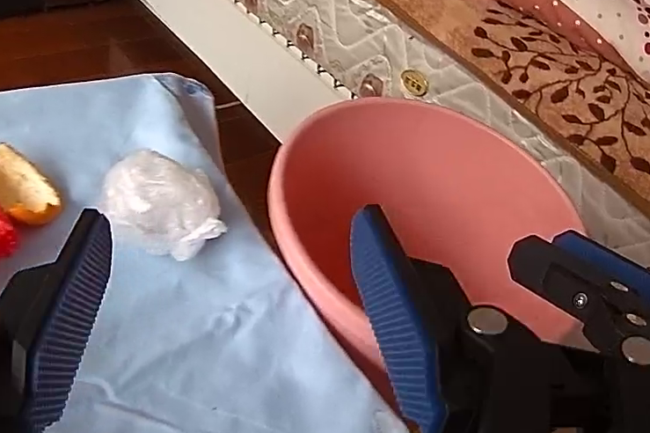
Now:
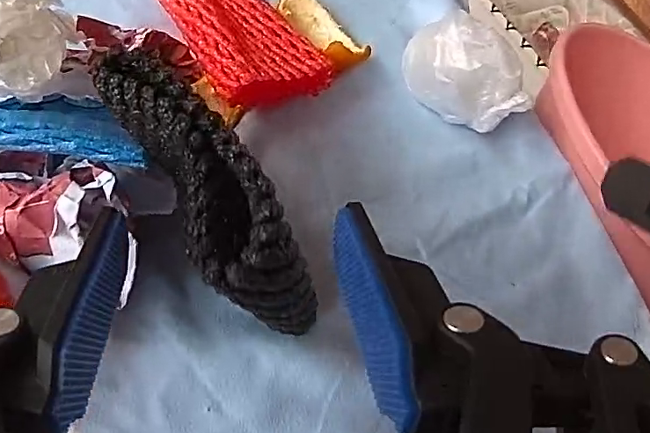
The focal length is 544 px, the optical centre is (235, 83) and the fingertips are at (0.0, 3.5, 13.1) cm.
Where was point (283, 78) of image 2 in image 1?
out of view
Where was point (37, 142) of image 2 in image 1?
out of view
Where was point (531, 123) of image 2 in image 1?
[247, 238]
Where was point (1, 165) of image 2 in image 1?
out of view
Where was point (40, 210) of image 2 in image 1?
out of view
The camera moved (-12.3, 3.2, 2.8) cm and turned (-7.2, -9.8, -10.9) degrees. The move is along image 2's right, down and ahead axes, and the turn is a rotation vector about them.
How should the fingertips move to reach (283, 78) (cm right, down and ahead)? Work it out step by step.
Same point in image 1: out of view, so can't triangulate
Estimated depth ≈ 23.3 cm
Right of the camera = (x - centre x) × depth / focal length = (283 - 235) × 23.3 / 544 = 2.1 cm
Down from the camera = (y - centre y) × depth / focal length = (78 - 83) × 23.3 / 544 = -0.2 cm
Offset = (right, down, depth) - fingertips = (2.1, -0.2, 23.3) - (0.0, 3.5, 13.1) = (2.1, -3.7, 10.2) cm
Between the fingers? no
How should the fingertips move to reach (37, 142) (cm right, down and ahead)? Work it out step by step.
Same point in image 1: out of view, so can't triangulate
Estimated depth ≈ 16.2 cm
Right of the camera ≈ -6.2 cm
Down from the camera ≈ 1.8 cm
Offset = (right, down, depth) - fingertips = (-6.2, 1.8, 16.2) - (0.0, 3.5, 13.1) = (-6.2, -1.7, 3.1) cm
Between the fingers? no
